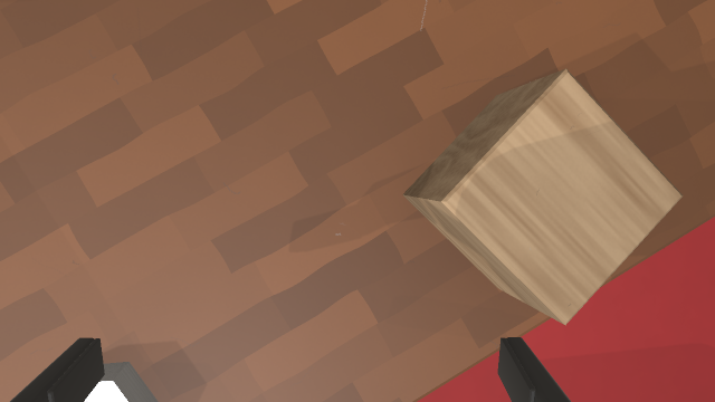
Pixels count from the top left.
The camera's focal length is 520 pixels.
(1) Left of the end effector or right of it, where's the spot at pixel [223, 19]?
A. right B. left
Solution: B
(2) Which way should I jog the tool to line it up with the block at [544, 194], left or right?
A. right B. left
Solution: A
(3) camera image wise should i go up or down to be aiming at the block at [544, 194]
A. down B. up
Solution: B
